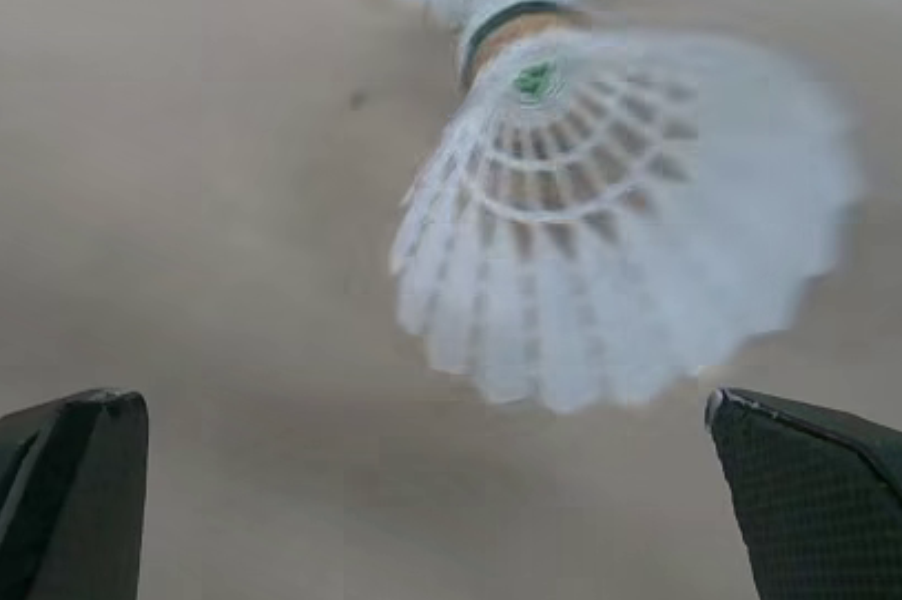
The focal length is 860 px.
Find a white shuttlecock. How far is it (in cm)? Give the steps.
Position in the image: (632, 198)
Opposite edges: (415, 181), (834, 263)
Apparent size = √((834 - 415)² + (263 - 181)²) = 427 px
Physical size ≈ 7.7 cm
Distance = focal length · physical size / apparent size = 860 · 7.7 / 427 = 15.5 cm
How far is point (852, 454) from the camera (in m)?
0.07
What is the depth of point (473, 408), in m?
0.14
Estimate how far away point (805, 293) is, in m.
0.15
